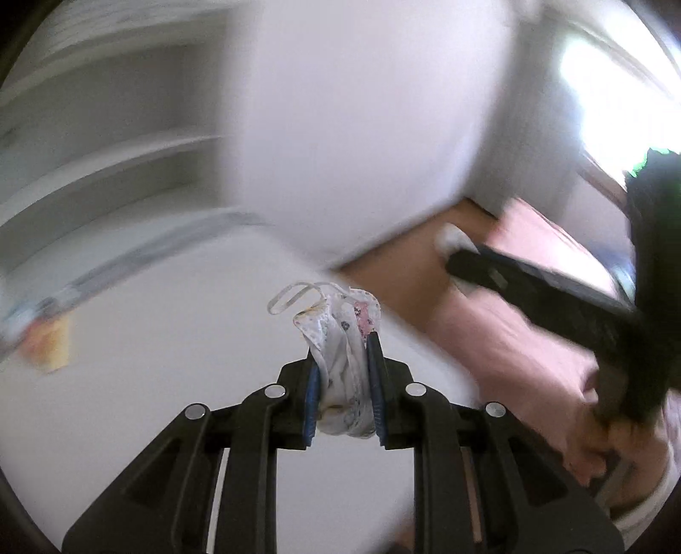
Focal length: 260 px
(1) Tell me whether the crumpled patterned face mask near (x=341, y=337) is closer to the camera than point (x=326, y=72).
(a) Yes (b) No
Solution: a
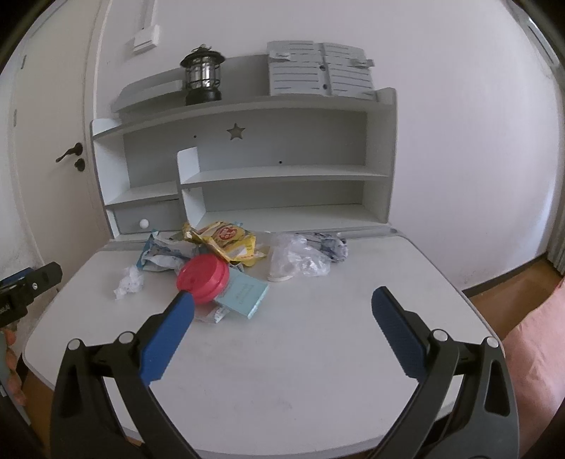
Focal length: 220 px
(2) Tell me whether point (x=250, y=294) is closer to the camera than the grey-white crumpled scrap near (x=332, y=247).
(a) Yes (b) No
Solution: a
